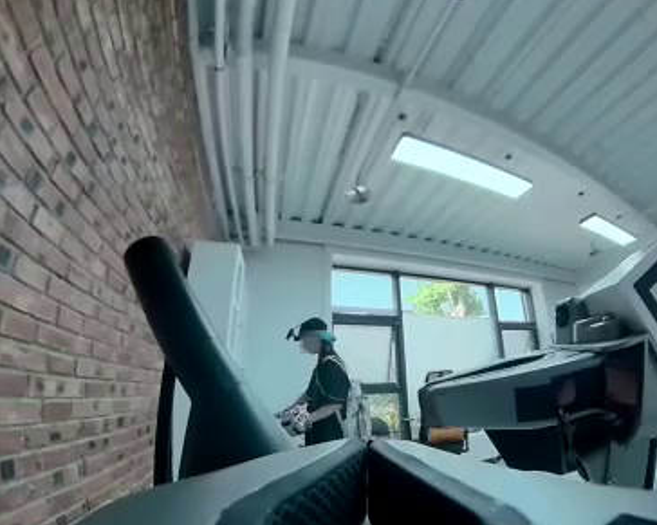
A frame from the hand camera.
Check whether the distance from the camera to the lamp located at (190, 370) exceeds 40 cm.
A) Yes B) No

B) No

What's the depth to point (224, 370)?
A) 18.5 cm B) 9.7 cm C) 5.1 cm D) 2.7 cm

A) 18.5 cm

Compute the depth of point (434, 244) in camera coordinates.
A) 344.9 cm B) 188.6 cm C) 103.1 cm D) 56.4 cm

A) 344.9 cm

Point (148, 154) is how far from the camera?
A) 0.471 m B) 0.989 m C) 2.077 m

B) 0.989 m

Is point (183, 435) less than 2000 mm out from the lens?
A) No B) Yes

B) Yes

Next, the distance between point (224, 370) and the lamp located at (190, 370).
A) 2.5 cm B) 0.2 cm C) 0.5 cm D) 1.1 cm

A) 2.5 cm

